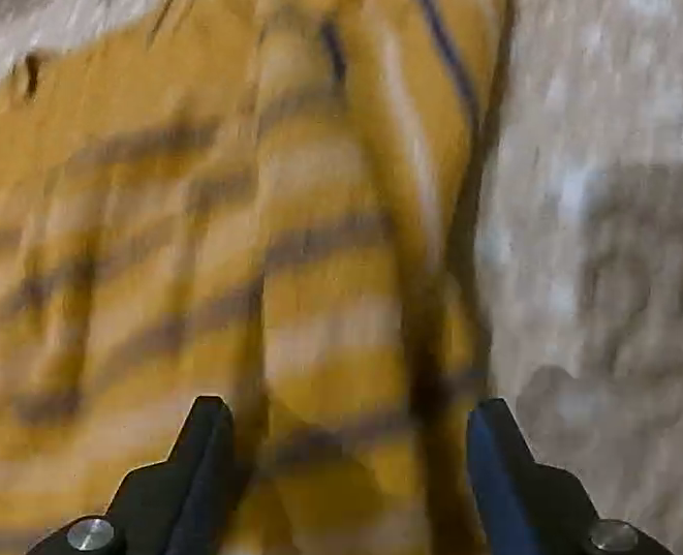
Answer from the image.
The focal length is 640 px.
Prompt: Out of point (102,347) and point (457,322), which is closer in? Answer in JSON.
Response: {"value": "point (457,322)"}

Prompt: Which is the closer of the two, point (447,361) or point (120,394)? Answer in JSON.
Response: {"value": "point (447,361)"}

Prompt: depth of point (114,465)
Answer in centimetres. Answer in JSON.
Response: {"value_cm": 17.4}

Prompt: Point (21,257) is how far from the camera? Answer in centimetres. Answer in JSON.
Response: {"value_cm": 22.9}

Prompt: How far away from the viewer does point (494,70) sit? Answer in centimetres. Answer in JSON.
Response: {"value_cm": 21.0}

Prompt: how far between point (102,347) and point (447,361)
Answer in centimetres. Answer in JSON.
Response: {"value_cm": 11.1}

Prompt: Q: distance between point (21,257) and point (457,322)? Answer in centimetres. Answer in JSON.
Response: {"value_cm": 17.0}

